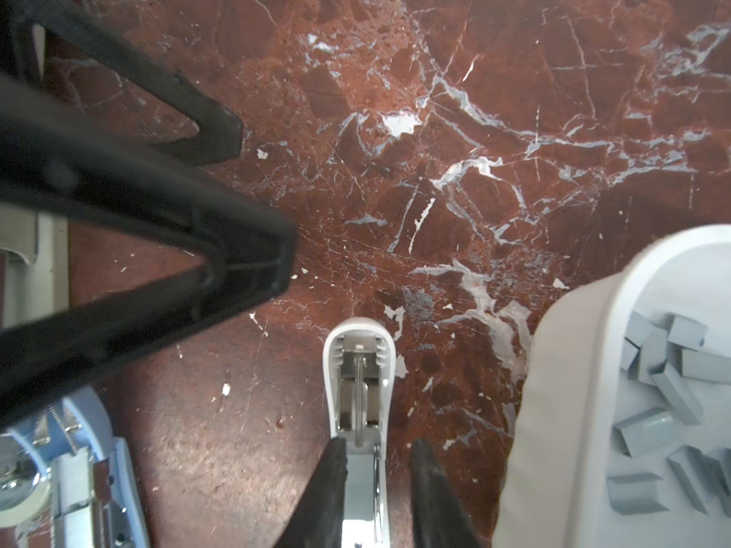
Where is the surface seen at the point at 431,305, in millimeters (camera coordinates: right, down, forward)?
(34, 15, 157)

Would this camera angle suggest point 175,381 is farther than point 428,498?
Yes

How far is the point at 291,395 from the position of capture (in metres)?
0.148

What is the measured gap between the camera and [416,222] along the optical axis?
165 mm

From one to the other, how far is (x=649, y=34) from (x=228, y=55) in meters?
0.256

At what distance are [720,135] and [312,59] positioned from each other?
0.802 ft

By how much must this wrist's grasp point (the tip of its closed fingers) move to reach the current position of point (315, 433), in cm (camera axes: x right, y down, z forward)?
(-2.5, 1.9, 5.2)

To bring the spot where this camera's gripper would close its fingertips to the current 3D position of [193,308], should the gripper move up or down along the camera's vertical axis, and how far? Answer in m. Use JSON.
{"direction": "up", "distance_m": 0.045}

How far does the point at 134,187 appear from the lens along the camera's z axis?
0.041 meters

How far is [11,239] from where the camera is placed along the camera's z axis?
0.458ft

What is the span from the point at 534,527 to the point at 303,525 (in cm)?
9.0

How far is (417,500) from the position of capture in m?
0.072

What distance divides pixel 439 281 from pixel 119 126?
187 millimetres

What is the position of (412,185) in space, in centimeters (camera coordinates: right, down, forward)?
(2.6, -4.5, 16.8)

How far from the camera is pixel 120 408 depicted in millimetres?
146

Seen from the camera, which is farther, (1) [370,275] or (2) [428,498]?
(1) [370,275]

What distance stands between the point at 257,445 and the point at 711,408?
221mm

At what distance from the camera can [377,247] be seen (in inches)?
6.37

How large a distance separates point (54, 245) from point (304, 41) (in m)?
0.163

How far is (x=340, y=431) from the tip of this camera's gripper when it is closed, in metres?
0.036

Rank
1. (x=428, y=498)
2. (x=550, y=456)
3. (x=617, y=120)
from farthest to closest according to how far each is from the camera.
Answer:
(x=617, y=120), (x=550, y=456), (x=428, y=498)

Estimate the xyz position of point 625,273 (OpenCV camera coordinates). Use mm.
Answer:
(84, 0, 97)

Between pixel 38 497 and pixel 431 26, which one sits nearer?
pixel 38 497

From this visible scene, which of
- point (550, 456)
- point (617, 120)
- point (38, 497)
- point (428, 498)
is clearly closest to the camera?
point (428, 498)

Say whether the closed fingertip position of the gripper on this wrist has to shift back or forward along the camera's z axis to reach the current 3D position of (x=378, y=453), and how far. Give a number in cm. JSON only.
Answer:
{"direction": "forward", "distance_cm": 3.8}

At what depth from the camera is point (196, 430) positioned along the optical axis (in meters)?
0.145

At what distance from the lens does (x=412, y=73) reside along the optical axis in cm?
17.9
